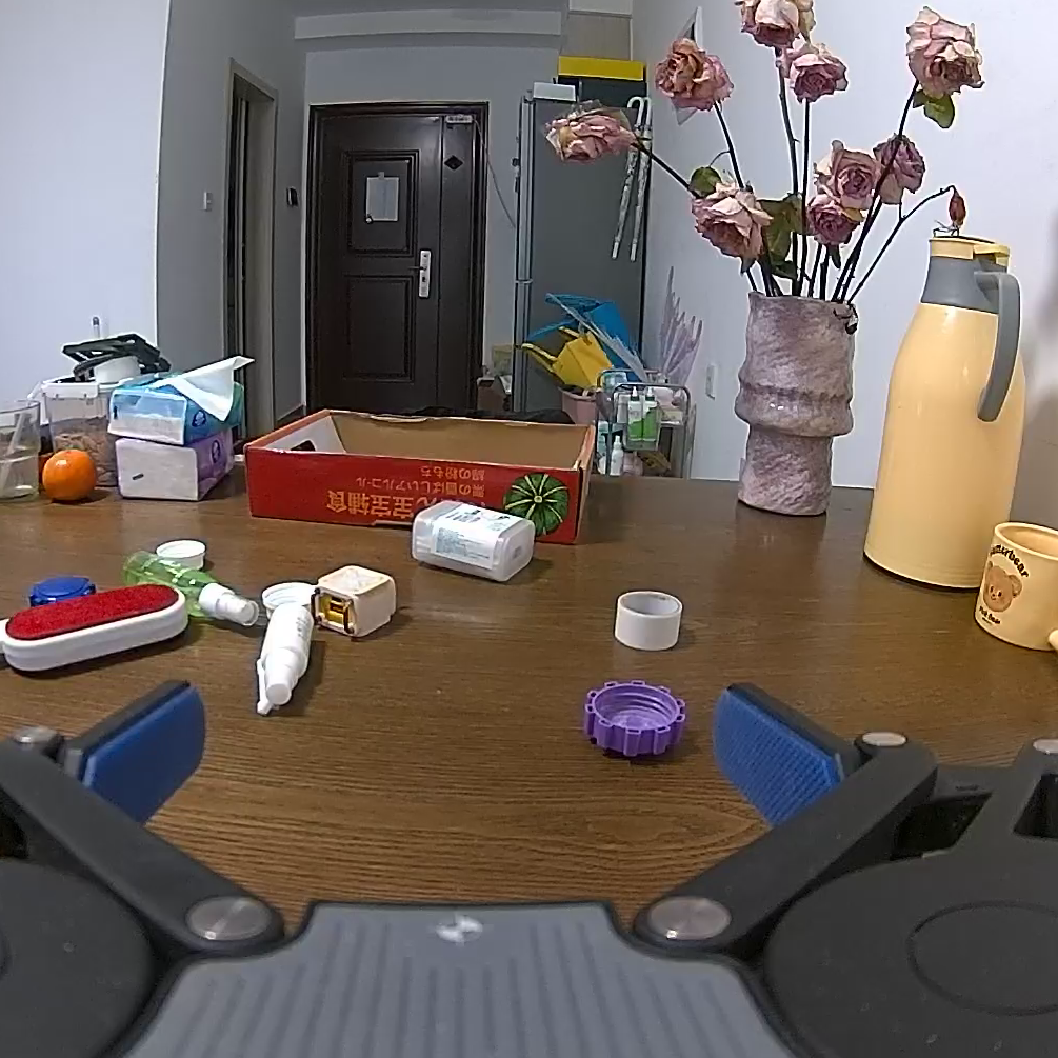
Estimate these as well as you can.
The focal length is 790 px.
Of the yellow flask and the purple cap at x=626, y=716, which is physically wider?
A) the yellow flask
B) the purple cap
A
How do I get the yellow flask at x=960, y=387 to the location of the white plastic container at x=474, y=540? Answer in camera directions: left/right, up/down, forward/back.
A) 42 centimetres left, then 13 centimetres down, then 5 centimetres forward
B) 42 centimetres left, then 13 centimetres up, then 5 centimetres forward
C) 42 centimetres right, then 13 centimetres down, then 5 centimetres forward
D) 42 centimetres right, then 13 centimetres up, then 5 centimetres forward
A
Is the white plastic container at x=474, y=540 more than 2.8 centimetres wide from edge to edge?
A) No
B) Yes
B
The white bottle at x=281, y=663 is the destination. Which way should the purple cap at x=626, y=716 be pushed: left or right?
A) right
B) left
B
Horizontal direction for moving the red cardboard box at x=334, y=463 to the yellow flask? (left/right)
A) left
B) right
B
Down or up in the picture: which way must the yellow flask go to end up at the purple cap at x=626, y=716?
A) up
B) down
B
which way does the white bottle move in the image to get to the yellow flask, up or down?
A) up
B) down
A
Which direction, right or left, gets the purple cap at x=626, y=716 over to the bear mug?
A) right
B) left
A
